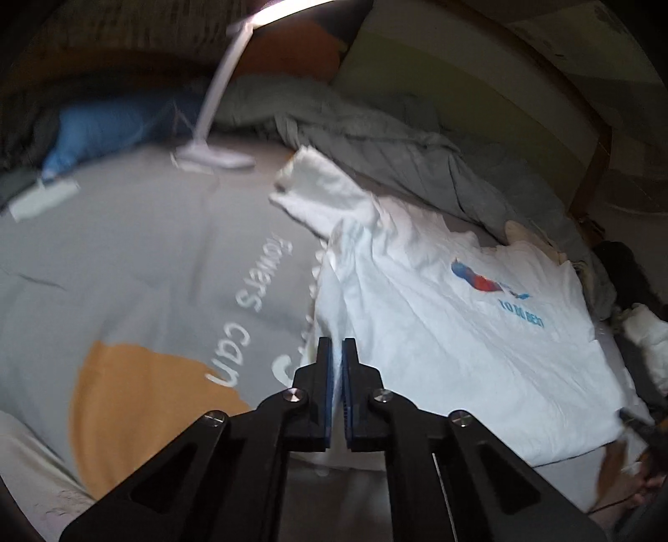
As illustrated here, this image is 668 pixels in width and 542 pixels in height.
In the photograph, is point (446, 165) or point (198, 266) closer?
point (198, 266)

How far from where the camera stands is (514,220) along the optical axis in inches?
21.20

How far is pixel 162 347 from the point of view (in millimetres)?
119

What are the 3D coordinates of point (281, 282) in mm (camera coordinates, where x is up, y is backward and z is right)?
(-3, -190, -38)

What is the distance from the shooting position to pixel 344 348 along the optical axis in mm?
116

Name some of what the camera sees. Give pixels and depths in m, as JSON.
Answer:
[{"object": "white T-shirt", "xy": [450, 333], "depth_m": 0.196}, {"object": "bed", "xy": [147, 259], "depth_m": 0.158}]

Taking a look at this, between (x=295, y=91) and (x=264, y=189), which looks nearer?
(x=264, y=189)

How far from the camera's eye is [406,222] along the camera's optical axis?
358mm

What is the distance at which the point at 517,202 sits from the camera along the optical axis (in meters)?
0.69

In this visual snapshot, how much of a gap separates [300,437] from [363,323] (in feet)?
0.33

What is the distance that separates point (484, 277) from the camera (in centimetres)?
32.9

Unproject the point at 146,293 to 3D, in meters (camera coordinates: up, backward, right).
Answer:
(-0.010, -0.138, -0.124)

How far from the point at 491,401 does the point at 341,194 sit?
27.1 centimetres

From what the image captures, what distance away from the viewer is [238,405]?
114 mm

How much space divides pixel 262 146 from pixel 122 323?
0.53m

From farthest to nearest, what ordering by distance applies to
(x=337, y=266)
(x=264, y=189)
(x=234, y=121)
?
1. (x=234, y=121)
2. (x=264, y=189)
3. (x=337, y=266)

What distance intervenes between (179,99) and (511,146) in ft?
4.38

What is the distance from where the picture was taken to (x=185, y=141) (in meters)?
0.41
